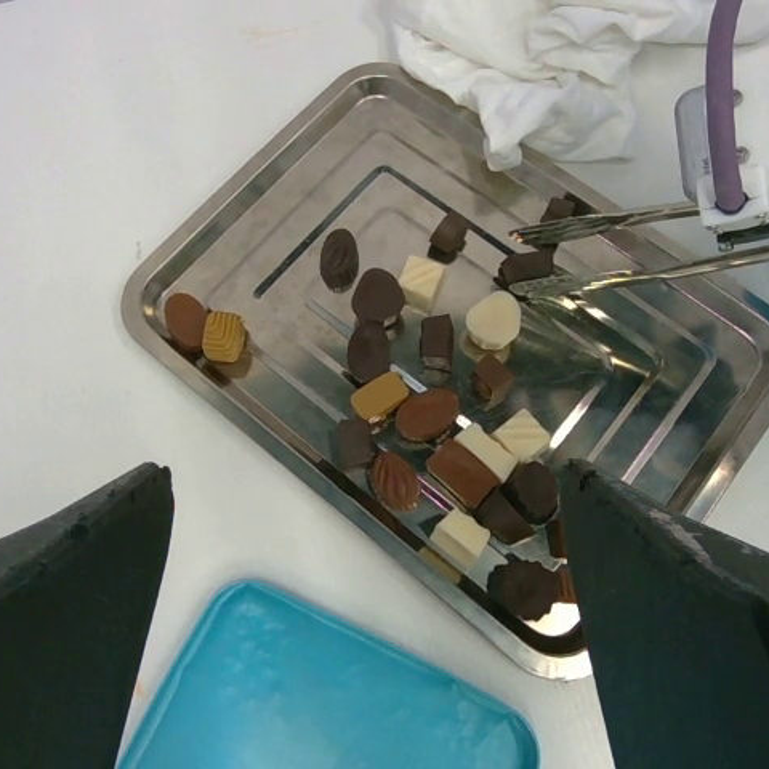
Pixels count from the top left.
> Does the TCP fall short of the steel tray at pixel 657,367 after 0.1 m along its heading?
yes
> Left of the end effector or right of it, where's the chocolate at pixel 340,244?
left
> In the photo, does the steel tray at pixel 657,367 appear to the left of the hand?
no
> What is the remaining forward travel for the fingers to reach the chocolate at pixel 340,244 (m)? Number only.
0.258
